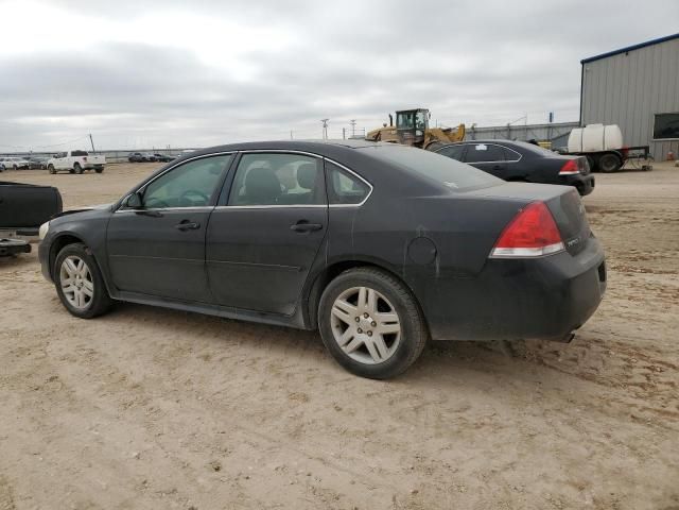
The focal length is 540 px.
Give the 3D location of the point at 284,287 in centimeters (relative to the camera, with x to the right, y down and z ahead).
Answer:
(-37, 22, 366)

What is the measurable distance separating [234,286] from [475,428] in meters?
1.93

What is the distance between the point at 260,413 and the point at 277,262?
1.02 m

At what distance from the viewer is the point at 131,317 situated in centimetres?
490

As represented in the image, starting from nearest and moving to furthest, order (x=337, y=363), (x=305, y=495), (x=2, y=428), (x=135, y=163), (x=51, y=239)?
(x=305, y=495) → (x=2, y=428) → (x=337, y=363) → (x=51, y=239) → (x=135, y=163)

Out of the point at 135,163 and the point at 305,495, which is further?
the point at 135,163

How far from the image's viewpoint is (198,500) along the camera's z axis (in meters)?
2.35

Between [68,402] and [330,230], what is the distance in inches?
75.5

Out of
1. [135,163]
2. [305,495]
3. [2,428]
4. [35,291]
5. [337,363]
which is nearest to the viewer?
[305,495]

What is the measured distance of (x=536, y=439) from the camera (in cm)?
273

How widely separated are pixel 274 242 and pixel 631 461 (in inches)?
93.3

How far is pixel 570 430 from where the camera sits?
2.80 m

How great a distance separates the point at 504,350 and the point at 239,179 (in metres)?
2.29

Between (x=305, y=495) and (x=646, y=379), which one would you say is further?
(x=646, y=379)

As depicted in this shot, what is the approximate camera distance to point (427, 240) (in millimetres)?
3115

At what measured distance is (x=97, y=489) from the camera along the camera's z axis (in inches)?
96.7

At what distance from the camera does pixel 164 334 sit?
14.6ft

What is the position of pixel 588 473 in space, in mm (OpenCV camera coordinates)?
(1125, 986, 2439)

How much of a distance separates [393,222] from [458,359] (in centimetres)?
117

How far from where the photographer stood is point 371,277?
3287 millimetres

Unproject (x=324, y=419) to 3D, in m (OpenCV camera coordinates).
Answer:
(-0.09, 0.92, 3.02)

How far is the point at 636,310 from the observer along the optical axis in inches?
181

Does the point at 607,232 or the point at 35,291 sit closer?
the point at 35,291
